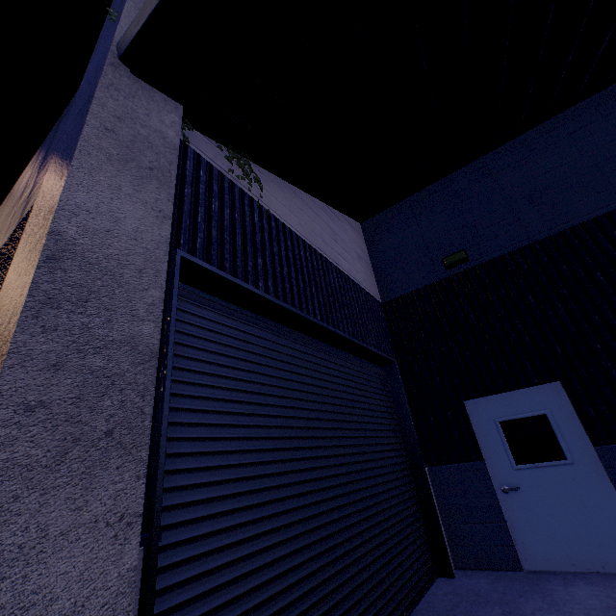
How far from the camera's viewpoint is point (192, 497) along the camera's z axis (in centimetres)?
217

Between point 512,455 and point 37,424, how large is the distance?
247 inches

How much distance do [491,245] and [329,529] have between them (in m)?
5.89

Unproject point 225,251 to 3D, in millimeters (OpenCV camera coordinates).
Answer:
(-852, -583, 3189)

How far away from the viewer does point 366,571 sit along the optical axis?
3.45m

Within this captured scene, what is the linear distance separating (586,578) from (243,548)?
487cm

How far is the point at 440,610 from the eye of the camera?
3.82m

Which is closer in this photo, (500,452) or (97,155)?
(97,155)

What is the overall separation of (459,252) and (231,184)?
194 inches

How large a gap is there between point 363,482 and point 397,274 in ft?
15.4

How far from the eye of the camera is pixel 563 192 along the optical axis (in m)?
5.84

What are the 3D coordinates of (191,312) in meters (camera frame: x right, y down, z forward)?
(-1.05, 0.04, 2.76)

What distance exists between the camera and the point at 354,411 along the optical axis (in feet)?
15.1

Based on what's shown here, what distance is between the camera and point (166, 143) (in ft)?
9.01

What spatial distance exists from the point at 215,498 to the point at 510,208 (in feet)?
23.5

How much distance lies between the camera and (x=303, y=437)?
3.41 m

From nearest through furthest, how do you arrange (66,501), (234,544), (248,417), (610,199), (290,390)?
(66,501) < (234,544) < (248,417) < (290,390) < (610,199)

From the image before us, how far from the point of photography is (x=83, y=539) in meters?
1.33

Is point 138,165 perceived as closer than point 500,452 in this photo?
Yes

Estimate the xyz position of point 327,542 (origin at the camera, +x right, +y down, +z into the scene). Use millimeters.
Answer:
(199, 2369, 3113)

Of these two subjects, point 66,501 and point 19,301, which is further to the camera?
point 19,301

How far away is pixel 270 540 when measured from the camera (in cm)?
257

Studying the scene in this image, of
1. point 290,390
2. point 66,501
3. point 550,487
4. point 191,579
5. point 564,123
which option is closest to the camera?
point 66,501
